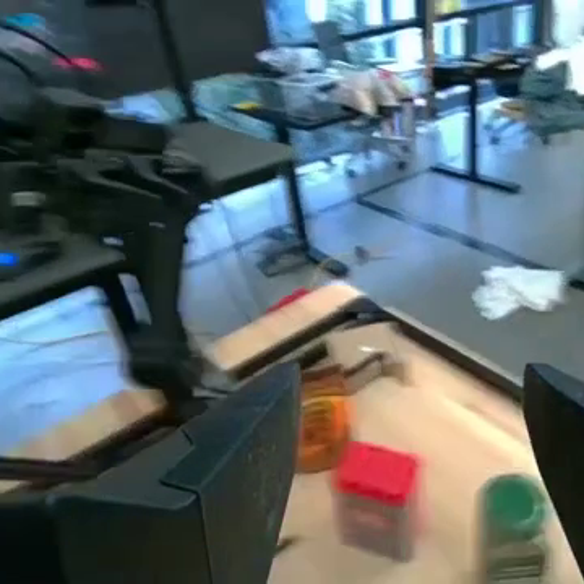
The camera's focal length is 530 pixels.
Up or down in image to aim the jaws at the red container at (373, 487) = down
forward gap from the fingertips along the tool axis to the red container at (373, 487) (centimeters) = 22.4
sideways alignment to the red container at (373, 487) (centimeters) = left 0.5
